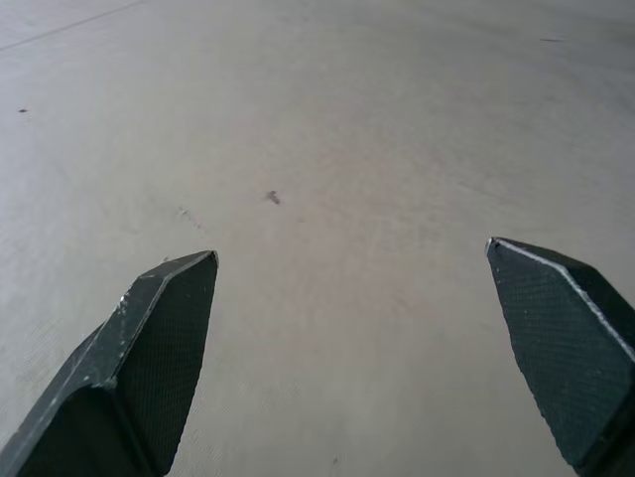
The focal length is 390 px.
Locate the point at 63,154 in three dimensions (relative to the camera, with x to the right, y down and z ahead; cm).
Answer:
(-12.4, -4.2, 19.0)

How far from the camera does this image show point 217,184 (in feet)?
0.599

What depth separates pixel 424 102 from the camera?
24.0 cm

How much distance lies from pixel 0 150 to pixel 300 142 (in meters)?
0.147

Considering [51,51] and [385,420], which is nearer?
[385,420]

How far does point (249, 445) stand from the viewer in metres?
0.107

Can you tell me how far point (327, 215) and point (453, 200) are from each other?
0.200ft

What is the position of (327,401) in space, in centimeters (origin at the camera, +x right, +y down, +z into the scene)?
(0.3, 4.9, 11.9)

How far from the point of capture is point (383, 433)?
111 millimetres

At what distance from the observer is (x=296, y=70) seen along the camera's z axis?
257mm

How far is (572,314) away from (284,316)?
0.092m

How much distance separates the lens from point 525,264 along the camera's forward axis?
3.33 inches

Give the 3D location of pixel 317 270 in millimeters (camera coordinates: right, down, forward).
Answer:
(0, 12, 154)

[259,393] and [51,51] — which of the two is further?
[51,51]

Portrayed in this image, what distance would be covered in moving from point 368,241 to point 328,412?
0.073m

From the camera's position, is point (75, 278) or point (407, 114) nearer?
point (75, 278)

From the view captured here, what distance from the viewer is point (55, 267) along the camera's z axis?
147 millimetres

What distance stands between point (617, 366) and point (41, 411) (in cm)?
8.5

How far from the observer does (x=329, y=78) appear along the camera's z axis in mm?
253

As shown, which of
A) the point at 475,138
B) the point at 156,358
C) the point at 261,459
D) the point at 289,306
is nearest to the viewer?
the point at 156,358

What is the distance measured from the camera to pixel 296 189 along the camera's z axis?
184mm

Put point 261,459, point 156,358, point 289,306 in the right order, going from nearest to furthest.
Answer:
point 156,358
point 261,459
point 289,306
